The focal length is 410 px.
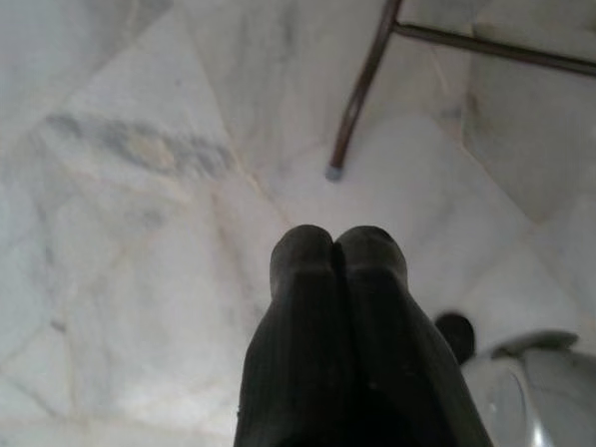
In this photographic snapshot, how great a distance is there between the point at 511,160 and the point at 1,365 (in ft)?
3.005

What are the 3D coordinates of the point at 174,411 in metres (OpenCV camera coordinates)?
(-0.197, 0.301, 0.660)

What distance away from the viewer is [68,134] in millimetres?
763

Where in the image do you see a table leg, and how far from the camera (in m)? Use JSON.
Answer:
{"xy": [366, 80], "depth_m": 0.564}

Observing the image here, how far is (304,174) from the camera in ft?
2.194

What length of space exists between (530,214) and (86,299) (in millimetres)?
729

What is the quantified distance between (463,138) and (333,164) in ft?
0.676

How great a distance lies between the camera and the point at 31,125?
78.2cm

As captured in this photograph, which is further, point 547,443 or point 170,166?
point 170,166

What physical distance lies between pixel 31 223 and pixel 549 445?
820 millimetres

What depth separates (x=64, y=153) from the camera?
758mm

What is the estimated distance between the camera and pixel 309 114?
2.235 feet

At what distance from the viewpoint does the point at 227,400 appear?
2.121 ft

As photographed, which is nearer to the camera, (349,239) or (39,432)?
(349,239)

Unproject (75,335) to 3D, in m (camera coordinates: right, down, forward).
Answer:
(-0.380, 0.192, 0.711)

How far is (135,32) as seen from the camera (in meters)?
0.770

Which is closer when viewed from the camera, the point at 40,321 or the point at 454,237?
the point at 454,237

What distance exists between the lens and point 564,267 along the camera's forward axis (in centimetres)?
58.3
